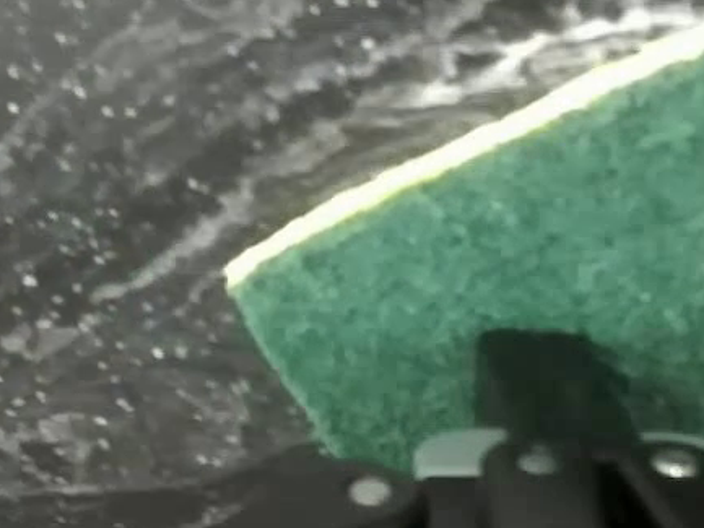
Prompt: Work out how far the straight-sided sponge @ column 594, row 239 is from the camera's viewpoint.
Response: about 0.160m

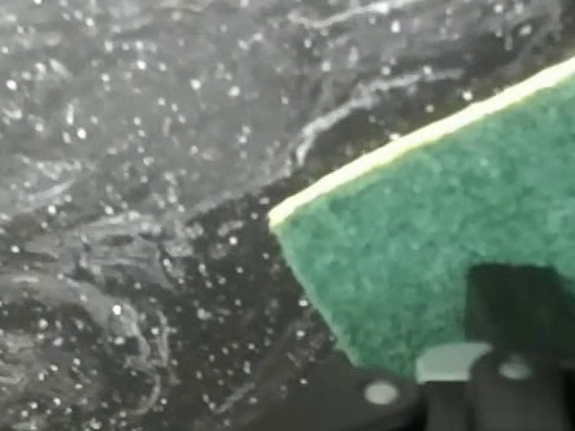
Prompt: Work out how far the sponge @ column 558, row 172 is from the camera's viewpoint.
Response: about 0.154m

